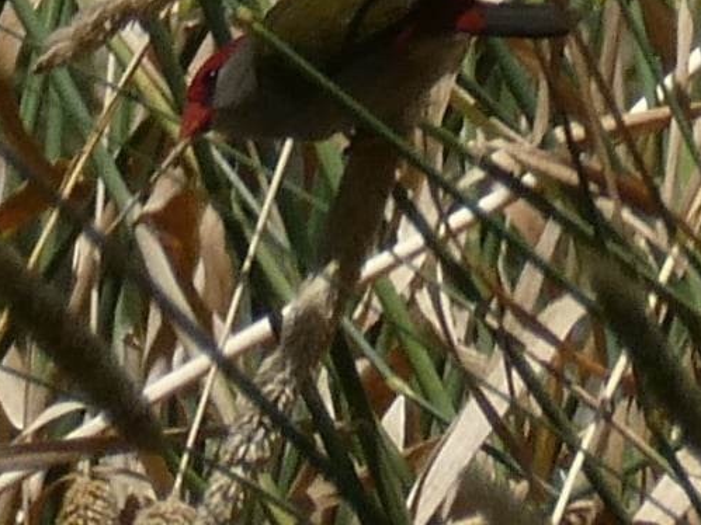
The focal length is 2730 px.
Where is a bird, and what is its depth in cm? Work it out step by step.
Location: (354, 49)
Edge pixels: (183, 108), (571, 10)
Apparent size = √((571 - 183)² + (108 - 10)²) = 400 px
Physical size ≈ 11.0 cm
Distance = focal length × physical size / apparent size = 2730 × 11.0 / 400 = 75.1 cm
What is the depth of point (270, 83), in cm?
78.4
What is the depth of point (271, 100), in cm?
76.7
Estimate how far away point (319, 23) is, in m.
0.75
